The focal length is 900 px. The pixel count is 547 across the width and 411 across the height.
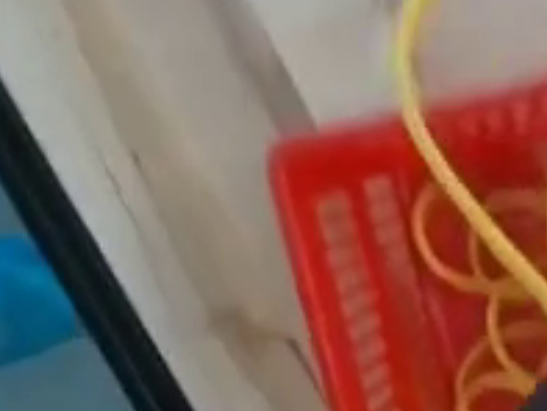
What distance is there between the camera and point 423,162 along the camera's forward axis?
0.259m

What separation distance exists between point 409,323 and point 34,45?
15.7 cm

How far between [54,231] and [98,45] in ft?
0.221

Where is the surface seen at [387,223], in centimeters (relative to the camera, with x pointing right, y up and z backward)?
(3.4, -0.5, -26.8)

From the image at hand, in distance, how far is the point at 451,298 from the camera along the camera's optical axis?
0.273 metres

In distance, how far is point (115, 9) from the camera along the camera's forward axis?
1.026 ft

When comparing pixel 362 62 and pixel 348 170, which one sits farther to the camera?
pixel 362 62

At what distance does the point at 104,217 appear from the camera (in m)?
0.331

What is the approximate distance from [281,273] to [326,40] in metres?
0.077

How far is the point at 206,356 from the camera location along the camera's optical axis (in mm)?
323

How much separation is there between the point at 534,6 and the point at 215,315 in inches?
5.83

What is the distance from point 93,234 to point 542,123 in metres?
0.166

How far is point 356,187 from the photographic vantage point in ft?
0.842

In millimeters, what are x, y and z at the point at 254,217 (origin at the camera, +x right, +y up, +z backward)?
(-4, -4, -304)

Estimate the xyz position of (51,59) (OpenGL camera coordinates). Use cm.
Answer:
(-6.9, 4.7, -32.8)

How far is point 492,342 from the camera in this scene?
265 millimetres

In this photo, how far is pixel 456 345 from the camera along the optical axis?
10.80 inches

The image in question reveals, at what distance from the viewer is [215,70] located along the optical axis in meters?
0.300
